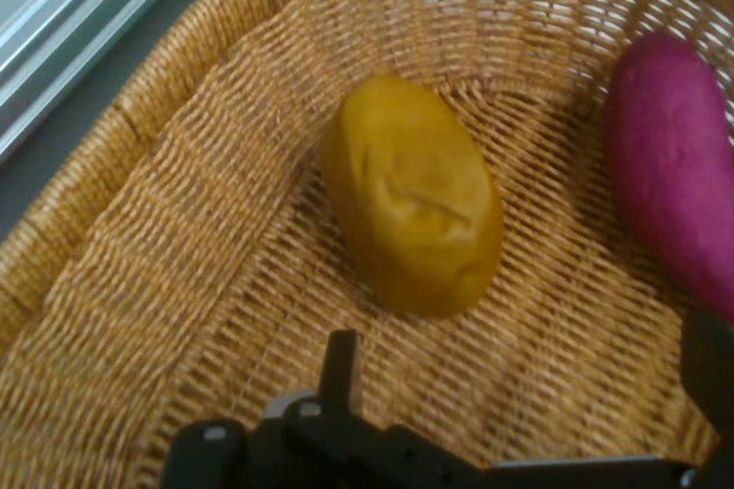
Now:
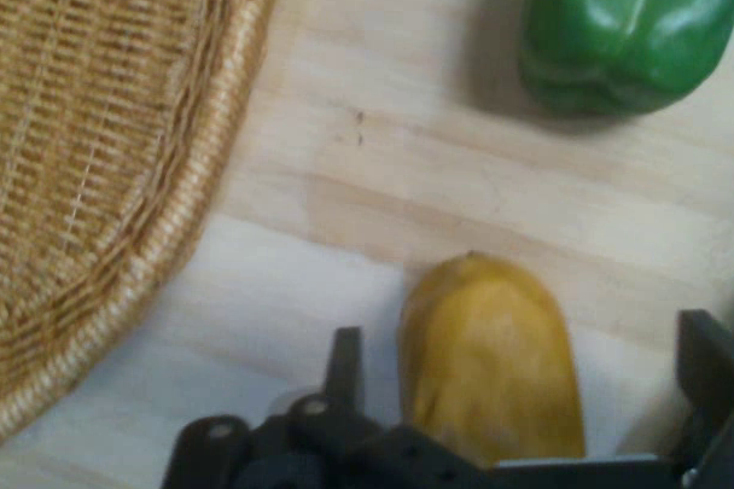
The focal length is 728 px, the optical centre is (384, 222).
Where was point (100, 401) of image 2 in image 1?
out of view
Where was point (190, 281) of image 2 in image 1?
out of view
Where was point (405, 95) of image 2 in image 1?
out of view
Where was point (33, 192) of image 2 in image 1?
out of view
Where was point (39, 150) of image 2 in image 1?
out of view
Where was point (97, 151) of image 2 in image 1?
out of view
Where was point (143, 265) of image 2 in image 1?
out of view
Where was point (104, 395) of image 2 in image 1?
out of view
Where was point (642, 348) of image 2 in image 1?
out of view
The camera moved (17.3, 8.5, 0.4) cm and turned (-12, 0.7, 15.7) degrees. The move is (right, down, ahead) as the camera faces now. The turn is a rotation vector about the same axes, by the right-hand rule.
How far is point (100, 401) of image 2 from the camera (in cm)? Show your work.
Match in image 1: out of view, so can't triangulate
Estimated depth ≈ 25.6 cm
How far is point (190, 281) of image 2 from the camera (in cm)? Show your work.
Match in image 1: out of view, so can't triangulate
Estimated depth ≈ 25.9 cm
